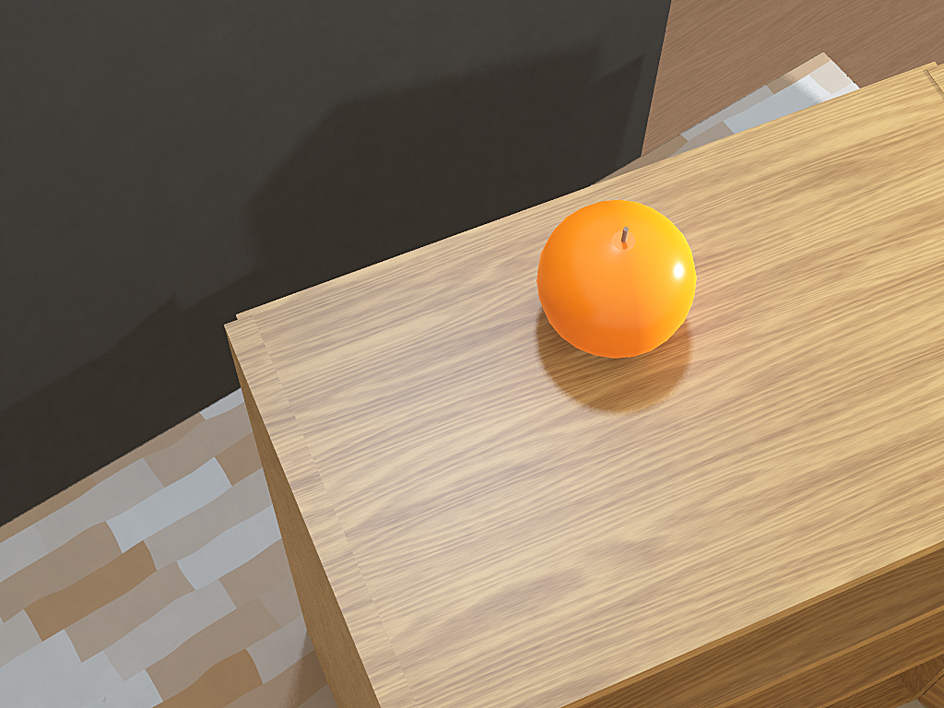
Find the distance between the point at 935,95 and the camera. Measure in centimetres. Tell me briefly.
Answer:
Roughly 84.8 cm.
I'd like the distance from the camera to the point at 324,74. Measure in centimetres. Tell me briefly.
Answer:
About 145.4 cm.
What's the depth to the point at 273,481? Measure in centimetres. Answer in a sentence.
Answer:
That's 87.2 cm.
